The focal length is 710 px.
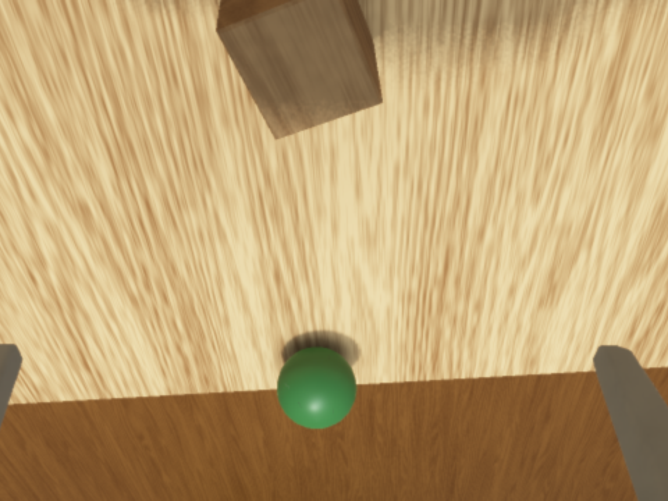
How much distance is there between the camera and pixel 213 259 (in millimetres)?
256

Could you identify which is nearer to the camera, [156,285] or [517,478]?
[156,285]

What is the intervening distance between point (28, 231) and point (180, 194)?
0.06m

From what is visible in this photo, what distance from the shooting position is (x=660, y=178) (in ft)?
0.78

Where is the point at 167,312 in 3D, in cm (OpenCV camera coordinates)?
(-6.5, 2.4, 27.6)

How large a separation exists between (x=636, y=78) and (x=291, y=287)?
0.14 metres

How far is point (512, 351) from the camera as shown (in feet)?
0.99

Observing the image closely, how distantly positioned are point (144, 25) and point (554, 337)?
0.666ft

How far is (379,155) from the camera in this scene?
225 millimetres

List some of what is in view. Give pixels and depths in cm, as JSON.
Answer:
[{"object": "ball", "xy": [316, 387], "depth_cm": 27.1}, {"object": "block", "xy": [301, 59], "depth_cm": 16.4}]

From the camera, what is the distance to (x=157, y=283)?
263mm

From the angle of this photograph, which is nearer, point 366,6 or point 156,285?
point 366,6

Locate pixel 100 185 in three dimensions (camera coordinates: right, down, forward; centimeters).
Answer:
(-7.6, -2.1, 22.9)

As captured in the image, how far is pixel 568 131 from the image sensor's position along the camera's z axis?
0.726 ft

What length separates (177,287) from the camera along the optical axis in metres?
0.27

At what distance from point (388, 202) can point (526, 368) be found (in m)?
0.12

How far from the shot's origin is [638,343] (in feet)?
0.99

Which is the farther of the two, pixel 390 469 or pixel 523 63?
pixel 390 469
